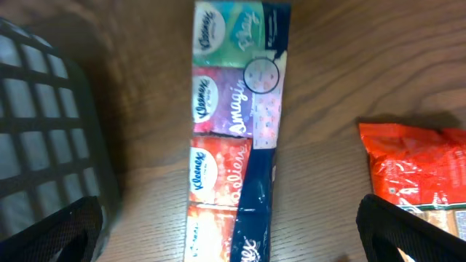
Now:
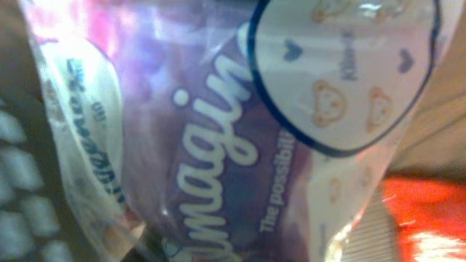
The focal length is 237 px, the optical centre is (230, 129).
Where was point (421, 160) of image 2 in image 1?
[394, 109]
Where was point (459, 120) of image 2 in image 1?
[422, 75]
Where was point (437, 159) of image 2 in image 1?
[407, 108]
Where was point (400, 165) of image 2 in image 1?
[377, 114]
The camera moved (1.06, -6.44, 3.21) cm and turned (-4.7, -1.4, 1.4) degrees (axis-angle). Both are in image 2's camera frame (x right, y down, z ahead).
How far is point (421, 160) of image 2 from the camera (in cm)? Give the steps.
Same point in image 1: (394, 109)
Lens distortion: small
Without the rotation = (394, 109) rotated by (4.7, 1.4, -1.4) degrees = (404, 84)
Parallax in y = 84 - 160 = -76 px
Pixels from centre = 84 - 129 = -45 px
Depth = (focal length × move down - pixels from centre × move ahead) / parallax = (237 × (-6.44) - (-45) × 3.21) / (-76) = (-1526.28 - (-144.45)) / (-76) = -1381.83 / (-76) = 18.2 cm
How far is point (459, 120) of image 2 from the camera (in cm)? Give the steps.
Same point in image 1: (422, 75)
Lens distortion: small
Without the rotation = (422, 75) rotated by (4.7, 1.4, -1.4) degrees = (435, 48)
Parallax in y = 48 - 120 = -72 px
Pixels from centre = 48 - 129 = -81 px
Depth = (focal length × move down - pixels from centre × move ahead) / parallax = (237 × (-6.44) - (-81) × 3.21) / (-72) = (-1526.28 - (-260.01)) / (-72) = -1266.27 / (-72) = 17.6 cm
